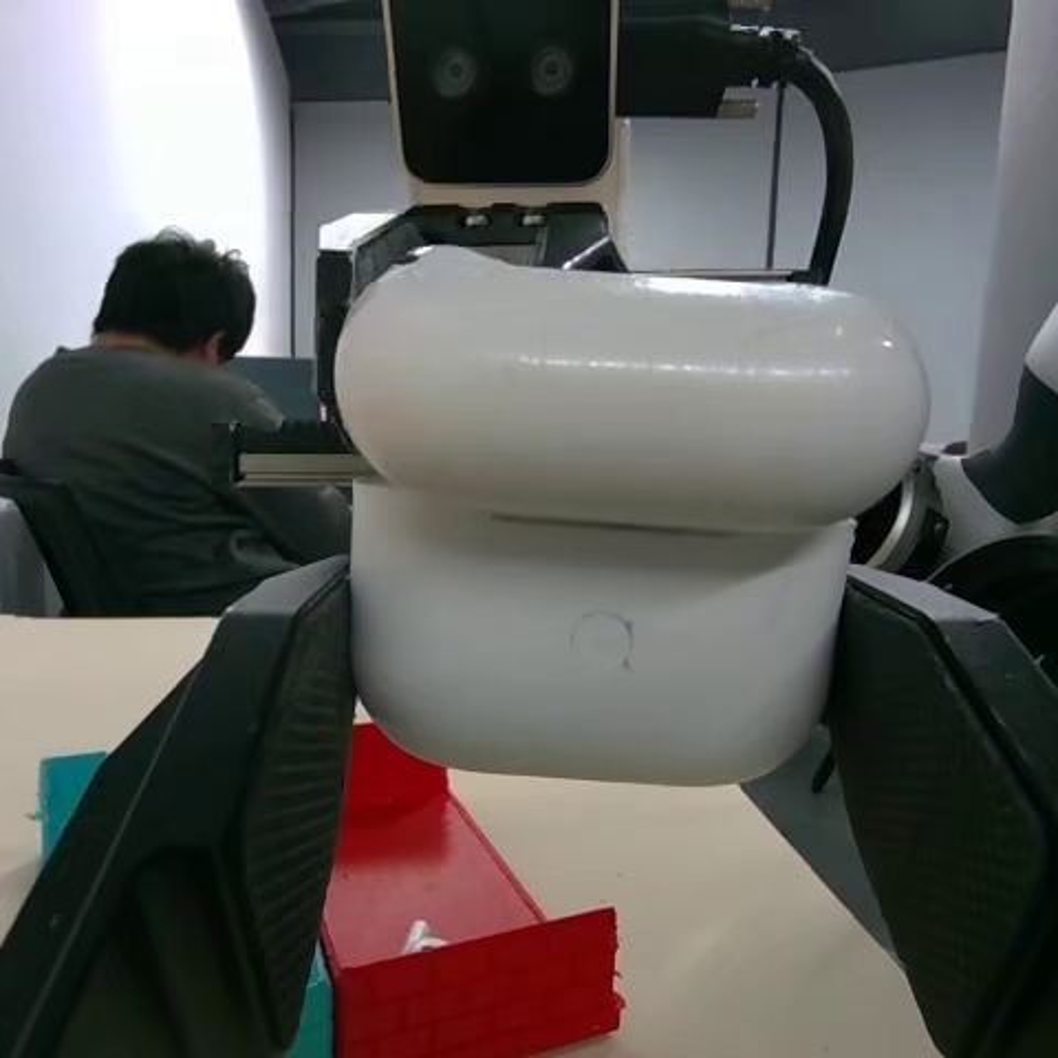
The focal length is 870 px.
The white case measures 5.0 cm across.
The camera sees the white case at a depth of 8.3 cm.
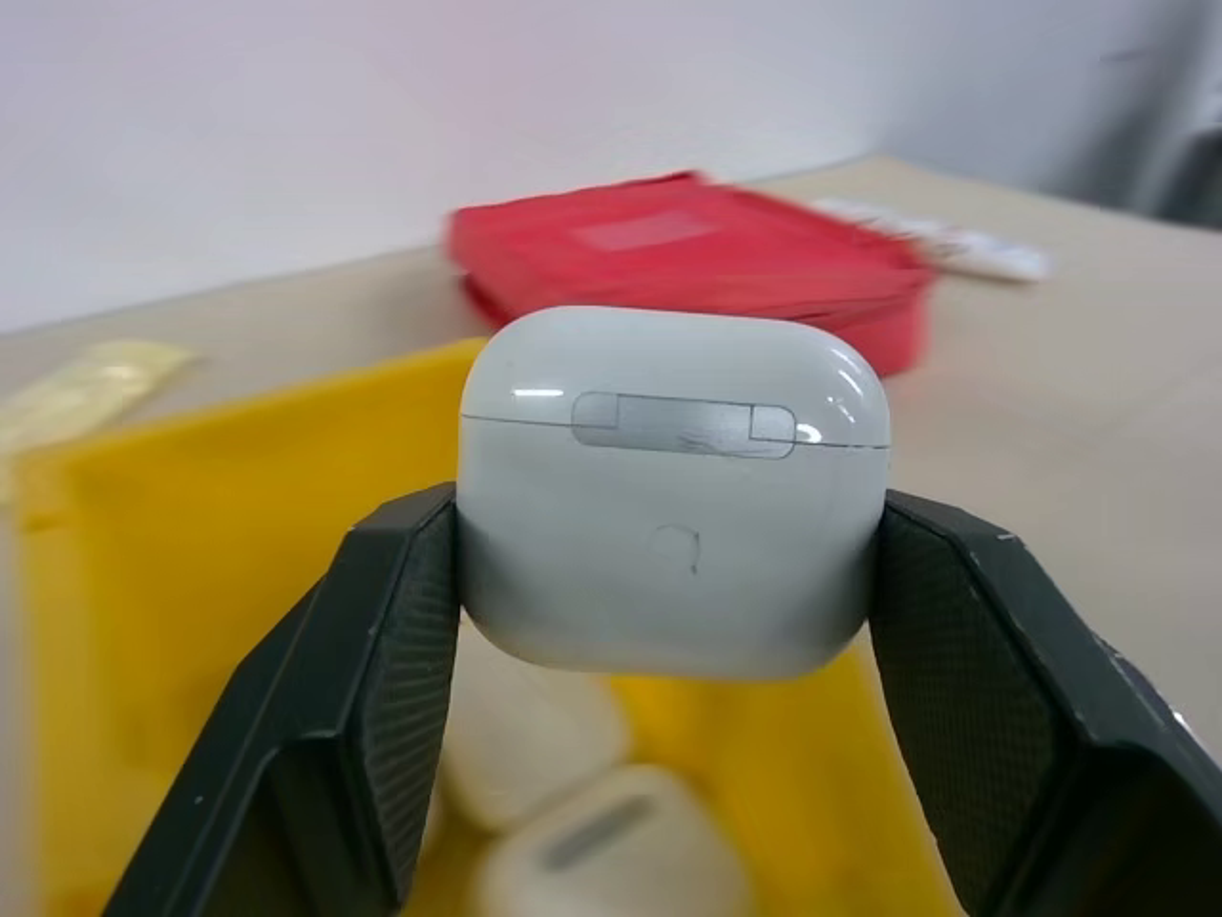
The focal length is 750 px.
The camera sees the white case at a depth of 8.5 cm.
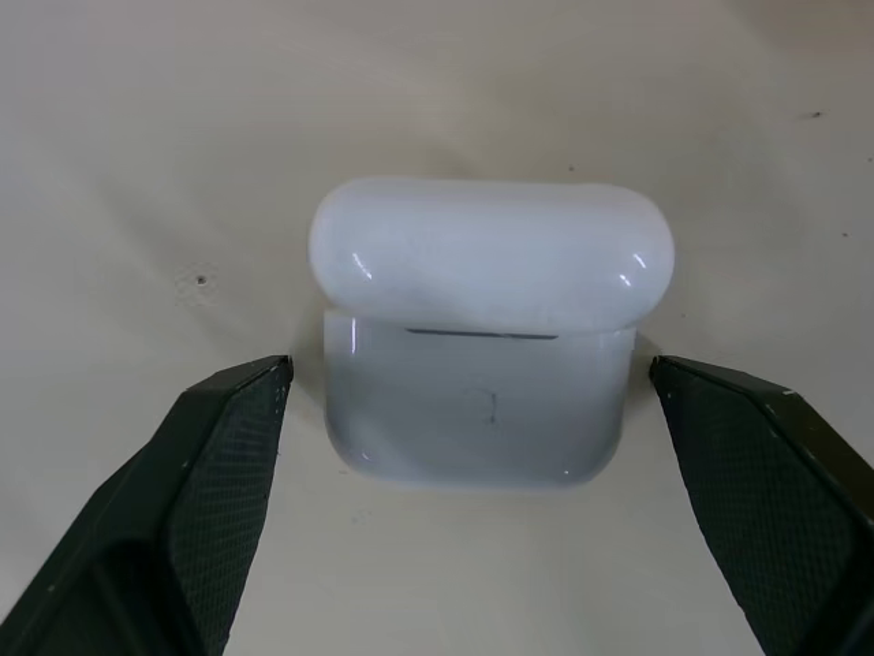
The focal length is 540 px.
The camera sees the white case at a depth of 7.8 cm.
